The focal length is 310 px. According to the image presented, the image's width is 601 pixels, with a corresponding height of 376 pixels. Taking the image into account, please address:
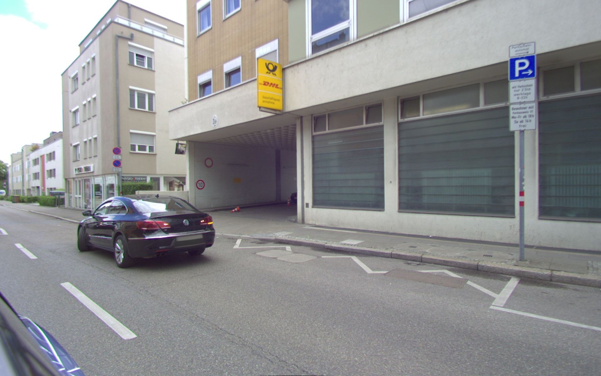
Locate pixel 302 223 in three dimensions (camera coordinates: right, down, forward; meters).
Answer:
(0.27, 1.38, 12.05)

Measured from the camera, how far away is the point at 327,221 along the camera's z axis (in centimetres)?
1123

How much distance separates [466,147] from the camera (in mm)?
8232

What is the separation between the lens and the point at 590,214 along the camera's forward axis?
21.9ft

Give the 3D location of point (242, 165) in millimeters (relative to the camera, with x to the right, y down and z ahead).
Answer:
(-3567, -1375, 20730)

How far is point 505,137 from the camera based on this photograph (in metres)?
7.59

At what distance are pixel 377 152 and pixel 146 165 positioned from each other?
16.7m

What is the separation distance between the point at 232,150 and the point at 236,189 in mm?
2427

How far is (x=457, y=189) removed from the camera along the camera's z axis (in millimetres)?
8497

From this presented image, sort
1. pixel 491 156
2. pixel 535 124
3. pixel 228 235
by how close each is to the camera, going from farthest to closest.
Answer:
pixel 228 235 > pixel 491 156 > pixel 535 124

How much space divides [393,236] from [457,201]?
1.93 meters

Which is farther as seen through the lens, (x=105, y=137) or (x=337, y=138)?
(x=105, y=137)

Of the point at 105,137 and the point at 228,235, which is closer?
the point at 228,235

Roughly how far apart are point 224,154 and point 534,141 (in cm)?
1595

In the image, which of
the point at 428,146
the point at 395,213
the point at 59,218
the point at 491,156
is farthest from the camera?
the point at 59,218

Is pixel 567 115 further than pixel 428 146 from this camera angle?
No

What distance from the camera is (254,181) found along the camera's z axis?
21408mm

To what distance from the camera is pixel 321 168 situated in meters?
11.5

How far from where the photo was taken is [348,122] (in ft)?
34.9

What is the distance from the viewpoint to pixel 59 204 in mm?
28324

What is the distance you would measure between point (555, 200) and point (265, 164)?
1727 centimetres

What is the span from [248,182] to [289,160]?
172 inches

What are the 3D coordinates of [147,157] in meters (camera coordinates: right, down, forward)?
(-9.95, -1.94, 20.91)
